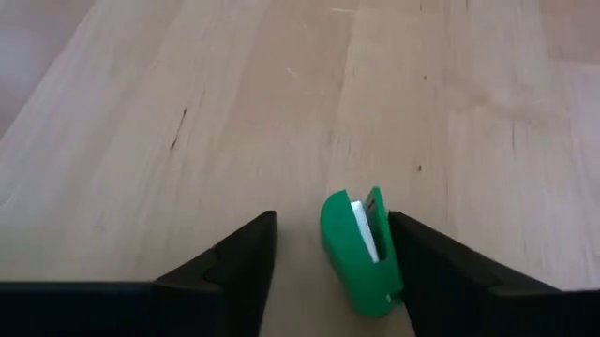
The Euclidean distance from the gripper fingertips to the small green stapler located at column 359, row 252 is 2 cm.
